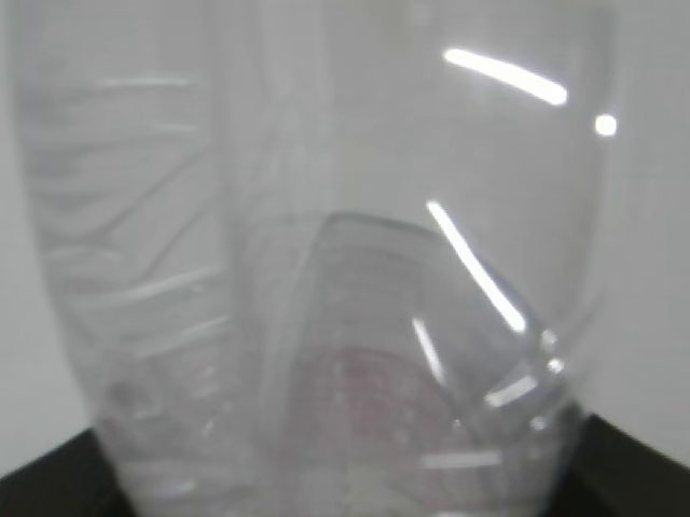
Question: For this image, is the camera closer to the spot at pixel (26, 417) or not, when compared with the spot at pixel (617, 251)? Yes or no?
Answer: no

Question: Quick one: depth of the spot at pixel (23, 276)?
Answer: 0.374 m

Question: Checking: how far is the spot at pixel (13, 422) from the spot at pixel (617, 251)?
Answer: 0.401 m

